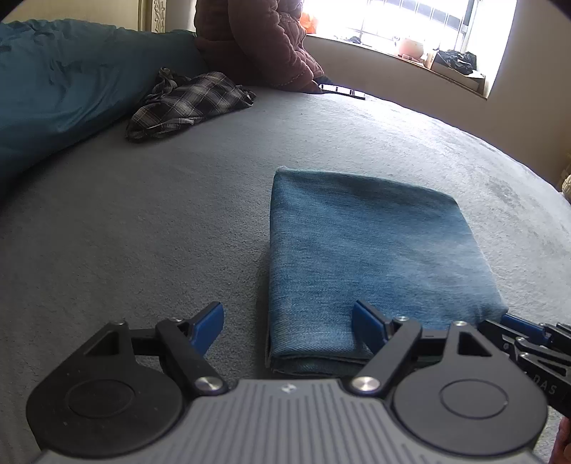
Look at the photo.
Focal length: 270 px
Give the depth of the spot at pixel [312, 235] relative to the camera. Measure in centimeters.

19.6 cm

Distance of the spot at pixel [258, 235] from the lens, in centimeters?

25.3 cm

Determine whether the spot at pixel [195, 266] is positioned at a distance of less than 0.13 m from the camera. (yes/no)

No

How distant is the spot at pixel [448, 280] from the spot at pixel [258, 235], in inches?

6.9 in

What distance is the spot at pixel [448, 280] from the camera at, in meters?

0.189 m

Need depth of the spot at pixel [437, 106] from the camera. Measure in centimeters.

112.1 cm

